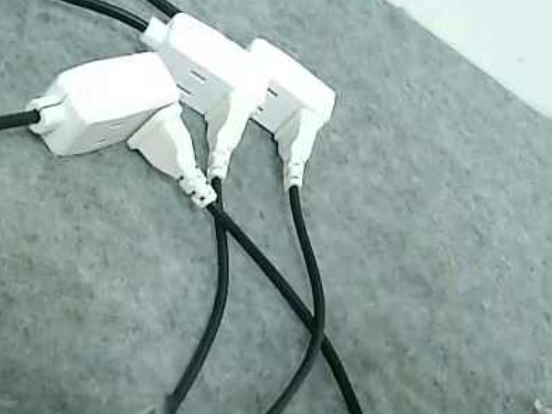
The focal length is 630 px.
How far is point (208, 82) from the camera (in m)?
0.27
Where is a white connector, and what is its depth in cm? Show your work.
Location: (98, 102)
Edge pixels: (89, 64), (115, 143)
Apparent size = √((115 − 89)² + (143 − 64)²) = 83 px
Real size ≈ 3.0 cm
Depth = focal length × real size / apparent size = 630 × 3.0 / 83 = 22.8 cm
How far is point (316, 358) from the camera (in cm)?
27.3
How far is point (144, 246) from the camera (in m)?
0.23
